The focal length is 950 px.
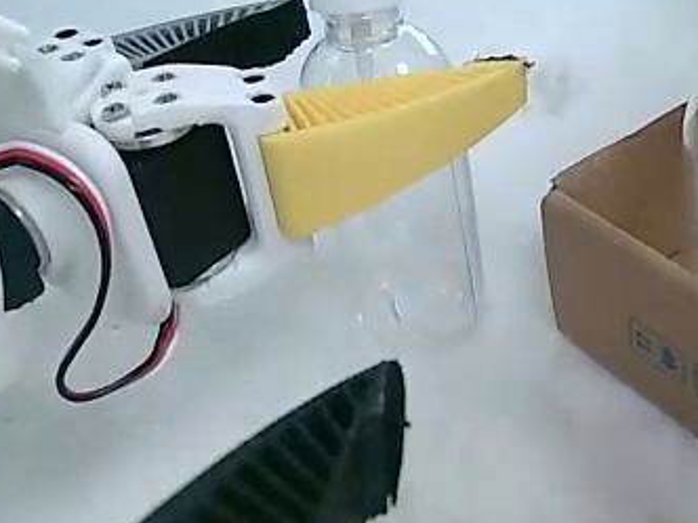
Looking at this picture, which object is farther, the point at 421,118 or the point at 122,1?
the point at 122,1

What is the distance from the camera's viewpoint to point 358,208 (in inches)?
7.74

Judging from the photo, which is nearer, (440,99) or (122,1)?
(440,99)

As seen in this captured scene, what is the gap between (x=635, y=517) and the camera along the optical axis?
0.225 m

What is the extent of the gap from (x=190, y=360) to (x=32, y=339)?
0.343ft

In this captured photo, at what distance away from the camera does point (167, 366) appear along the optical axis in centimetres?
30.1

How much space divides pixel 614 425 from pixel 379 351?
0.075 m

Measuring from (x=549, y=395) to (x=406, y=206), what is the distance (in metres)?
0.066

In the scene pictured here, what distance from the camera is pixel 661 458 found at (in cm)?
23.6

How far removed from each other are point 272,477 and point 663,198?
192 millimetres

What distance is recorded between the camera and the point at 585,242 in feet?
0.760

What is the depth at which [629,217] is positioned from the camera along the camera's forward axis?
0.855 feet

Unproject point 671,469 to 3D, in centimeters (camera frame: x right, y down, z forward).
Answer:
(8.1, 5.3, 23.2)

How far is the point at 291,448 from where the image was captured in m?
0.114

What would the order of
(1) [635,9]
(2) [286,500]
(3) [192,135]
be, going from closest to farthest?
(2) [286,500] → (3) [192,135] → (1) [635,9]

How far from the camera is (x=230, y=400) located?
284mm

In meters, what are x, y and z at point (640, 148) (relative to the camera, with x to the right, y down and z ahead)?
(0.080, -0.031, 0.253)

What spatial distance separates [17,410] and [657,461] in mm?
188

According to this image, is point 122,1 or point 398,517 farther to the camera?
point 122,1

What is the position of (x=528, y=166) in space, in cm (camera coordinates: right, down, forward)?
(6.6, -3.5, 34.5)

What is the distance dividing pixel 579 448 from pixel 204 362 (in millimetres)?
119

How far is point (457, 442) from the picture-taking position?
0.254m

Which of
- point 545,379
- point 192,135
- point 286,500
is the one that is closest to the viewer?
point 286,500
